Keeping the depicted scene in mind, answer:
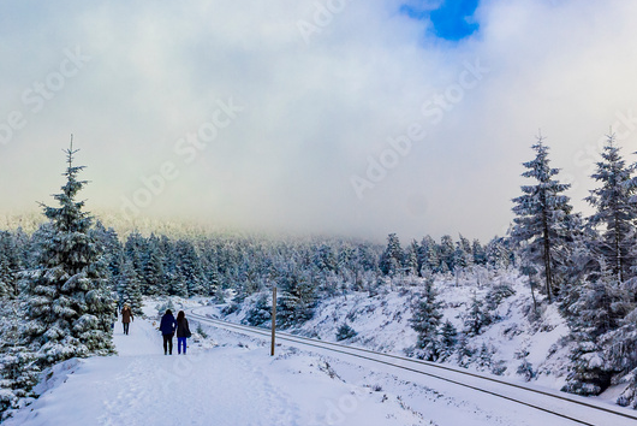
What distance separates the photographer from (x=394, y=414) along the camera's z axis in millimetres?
12312

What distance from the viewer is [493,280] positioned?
142 feet

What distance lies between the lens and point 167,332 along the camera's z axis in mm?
20008

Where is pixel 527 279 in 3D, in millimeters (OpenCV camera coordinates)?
(15336, 4749, 39512)

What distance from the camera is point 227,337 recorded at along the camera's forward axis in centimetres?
4586

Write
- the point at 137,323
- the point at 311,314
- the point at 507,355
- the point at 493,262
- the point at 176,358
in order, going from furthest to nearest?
1. the point at 493,262
2. the point at 311,314
3. the point at 137,323
4. the point at 507,355
5. the point at 176,358

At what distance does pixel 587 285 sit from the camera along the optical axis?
23.3m

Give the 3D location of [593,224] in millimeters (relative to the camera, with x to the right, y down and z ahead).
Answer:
(12841, 407, 25016)

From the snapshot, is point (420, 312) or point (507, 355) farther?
point (420, 312)

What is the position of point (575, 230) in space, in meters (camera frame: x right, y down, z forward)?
(14.90, 0.86, 31.03)

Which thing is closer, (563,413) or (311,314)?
(563,413)

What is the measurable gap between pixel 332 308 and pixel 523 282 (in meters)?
19.6

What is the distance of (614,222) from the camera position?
24.8 meters

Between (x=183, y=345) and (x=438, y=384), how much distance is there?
11609mm

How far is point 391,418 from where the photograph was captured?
38.9 feet

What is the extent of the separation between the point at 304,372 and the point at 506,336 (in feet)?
63.0

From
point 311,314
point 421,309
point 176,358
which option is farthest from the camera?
point 311,314

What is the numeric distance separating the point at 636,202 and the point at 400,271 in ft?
153

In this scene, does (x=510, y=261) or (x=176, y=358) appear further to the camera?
(x=510, y=261)

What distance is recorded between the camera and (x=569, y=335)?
24251mm

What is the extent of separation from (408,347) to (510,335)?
733 centimetres

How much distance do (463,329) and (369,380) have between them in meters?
11.5

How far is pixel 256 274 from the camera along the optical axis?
7849 centimetres
